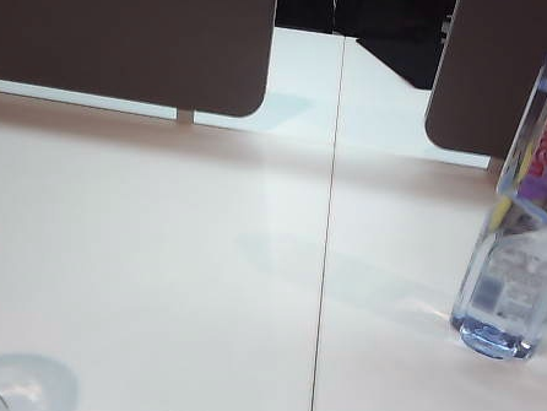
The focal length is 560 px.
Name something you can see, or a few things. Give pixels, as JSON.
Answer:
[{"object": "water bottle", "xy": [540, 199]}]

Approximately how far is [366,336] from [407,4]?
2489 millimetres

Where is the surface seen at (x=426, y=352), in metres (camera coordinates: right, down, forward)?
(0.107, 0.103, 0.396)

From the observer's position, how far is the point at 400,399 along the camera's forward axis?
13.94 inches

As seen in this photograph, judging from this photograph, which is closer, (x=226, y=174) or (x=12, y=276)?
(x=12, y=276)

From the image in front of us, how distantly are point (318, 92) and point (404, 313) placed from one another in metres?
0.56

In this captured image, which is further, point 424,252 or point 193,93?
point 193,93

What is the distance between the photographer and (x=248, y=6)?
0.65 meters

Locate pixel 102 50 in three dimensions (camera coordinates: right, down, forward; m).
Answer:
(-0.212, -0.191, 0.689)

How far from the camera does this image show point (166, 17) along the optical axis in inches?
26.03

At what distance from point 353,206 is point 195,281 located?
0.22m

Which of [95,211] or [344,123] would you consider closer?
[95,211]

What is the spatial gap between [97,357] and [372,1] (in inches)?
100.95

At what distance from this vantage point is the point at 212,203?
552 millimetres

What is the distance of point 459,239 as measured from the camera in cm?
54.9

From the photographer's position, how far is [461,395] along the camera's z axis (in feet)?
1.20

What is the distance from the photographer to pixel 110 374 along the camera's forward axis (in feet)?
1.11

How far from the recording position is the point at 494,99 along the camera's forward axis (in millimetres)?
666
